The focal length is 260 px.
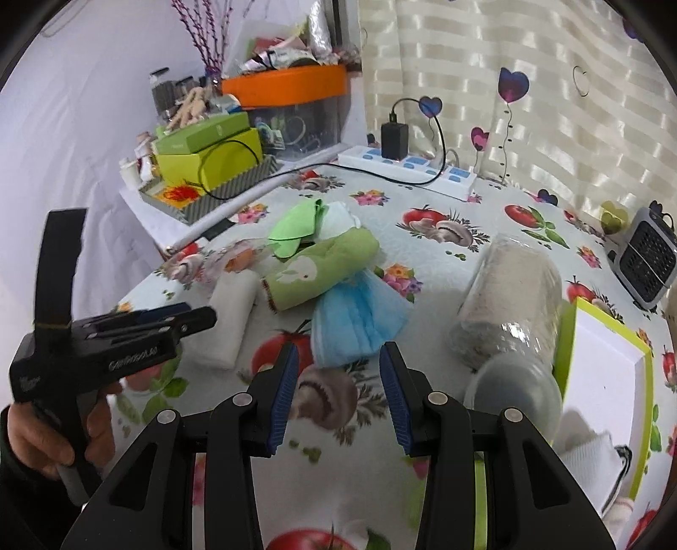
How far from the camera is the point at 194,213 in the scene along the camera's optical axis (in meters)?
0.384

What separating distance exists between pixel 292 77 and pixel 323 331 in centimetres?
45.6

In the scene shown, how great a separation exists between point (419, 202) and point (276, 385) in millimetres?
355

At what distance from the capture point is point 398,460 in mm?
148

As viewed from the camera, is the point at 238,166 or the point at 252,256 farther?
the point at 238,166

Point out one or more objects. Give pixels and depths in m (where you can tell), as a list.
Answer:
- clear plastic jar (512, 305)
- striped heart-print curtain (571, 106)
- oilcloth (499, 199): 0.376 m

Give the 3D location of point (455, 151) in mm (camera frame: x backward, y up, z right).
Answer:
(-441, 268, 241)

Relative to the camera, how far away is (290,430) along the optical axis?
0.170 m

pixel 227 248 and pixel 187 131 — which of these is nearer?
pixel 227 248

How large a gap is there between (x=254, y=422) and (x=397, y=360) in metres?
0.059

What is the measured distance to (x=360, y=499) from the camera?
0.429 feet

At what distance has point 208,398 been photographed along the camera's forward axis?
18.8 cm

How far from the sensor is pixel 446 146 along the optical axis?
44.4 centimetres

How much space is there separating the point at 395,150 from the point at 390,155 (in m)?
0.015

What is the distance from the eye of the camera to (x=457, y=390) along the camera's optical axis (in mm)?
179

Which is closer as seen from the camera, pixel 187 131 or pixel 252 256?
pixel 252 256

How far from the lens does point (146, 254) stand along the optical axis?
90.7cm

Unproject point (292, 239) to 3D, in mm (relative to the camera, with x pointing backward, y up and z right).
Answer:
(-298, 51, -51)
